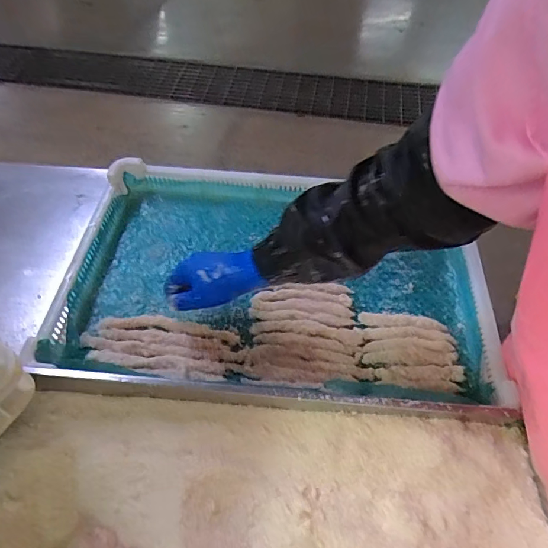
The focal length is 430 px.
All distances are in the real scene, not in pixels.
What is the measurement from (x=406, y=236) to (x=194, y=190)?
42.4 cm

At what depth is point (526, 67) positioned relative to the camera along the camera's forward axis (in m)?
0.228

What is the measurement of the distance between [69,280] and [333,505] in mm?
451

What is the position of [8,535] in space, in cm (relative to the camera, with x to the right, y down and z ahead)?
(-27.4, 27.0, 44.3)

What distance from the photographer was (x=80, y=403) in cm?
51.4

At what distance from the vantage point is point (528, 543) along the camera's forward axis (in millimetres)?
417

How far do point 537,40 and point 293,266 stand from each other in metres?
0.305

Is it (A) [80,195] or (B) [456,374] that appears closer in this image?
(B) [456,374]

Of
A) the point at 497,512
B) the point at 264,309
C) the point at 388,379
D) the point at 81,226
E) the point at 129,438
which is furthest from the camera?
the point at 81,226

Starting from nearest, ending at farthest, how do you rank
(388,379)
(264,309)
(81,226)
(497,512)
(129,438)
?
(497,512) → (129,438) → (388,379) → (264,309) → (81,226)

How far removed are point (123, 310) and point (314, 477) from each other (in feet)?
1.126

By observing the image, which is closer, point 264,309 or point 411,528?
point 411,528

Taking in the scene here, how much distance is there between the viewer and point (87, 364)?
0.530 m

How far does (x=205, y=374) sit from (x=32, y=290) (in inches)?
12.36

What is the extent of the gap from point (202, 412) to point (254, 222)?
1.097 feet

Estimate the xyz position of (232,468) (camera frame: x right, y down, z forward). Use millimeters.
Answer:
(-47, 219, 481)

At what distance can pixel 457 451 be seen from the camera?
46.3 centimetres

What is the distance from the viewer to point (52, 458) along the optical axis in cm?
48.4

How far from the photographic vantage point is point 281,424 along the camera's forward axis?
1.627 ft

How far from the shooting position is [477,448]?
464 millimetres

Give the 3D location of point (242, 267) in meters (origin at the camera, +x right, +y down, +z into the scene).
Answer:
(-0.037, -0.008, 0.505)

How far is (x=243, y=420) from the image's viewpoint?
1.621 feet

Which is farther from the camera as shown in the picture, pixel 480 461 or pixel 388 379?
pixel 388 379
